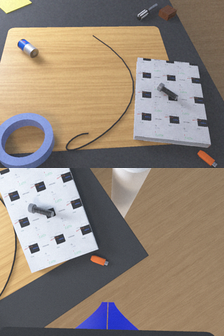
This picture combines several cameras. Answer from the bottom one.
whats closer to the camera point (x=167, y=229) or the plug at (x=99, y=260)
The plug at (x=99, y=260) is nearer the lens.

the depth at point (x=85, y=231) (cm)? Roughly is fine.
That's 32 cm.

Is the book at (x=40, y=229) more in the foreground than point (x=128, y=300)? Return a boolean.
true

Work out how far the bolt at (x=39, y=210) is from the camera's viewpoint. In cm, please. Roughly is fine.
Somewhere near 30 cm.

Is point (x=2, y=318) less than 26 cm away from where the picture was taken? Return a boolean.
false

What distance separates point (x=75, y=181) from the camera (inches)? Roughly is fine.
Somewhere near 13 in.

